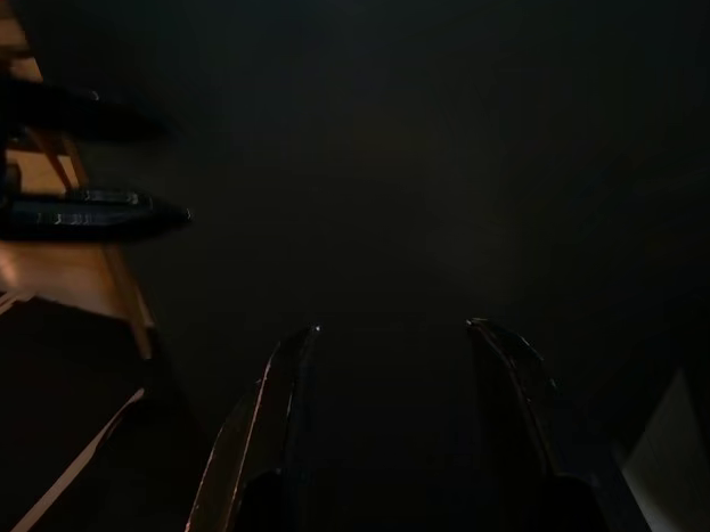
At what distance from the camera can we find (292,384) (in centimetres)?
8.5

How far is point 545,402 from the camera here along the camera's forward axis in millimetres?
77

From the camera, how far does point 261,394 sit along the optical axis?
83mm

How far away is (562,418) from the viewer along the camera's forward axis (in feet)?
0.24

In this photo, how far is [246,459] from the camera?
70 millimetres

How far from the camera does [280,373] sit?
0.289 feet

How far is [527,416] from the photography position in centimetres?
7.5
